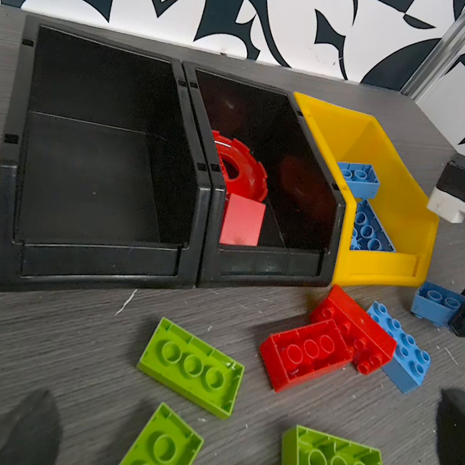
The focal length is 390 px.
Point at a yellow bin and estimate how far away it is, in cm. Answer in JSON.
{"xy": [351, 138], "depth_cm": 47.3}
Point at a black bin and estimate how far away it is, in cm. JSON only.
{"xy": [102, 171], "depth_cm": 33.2}
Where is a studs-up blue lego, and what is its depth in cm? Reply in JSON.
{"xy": [409, 365], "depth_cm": 32.9}
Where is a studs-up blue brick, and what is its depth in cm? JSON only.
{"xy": [358, 174], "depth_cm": 41.7}
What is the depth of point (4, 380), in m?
0.213
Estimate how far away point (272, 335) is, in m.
0.283
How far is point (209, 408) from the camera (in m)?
0.244
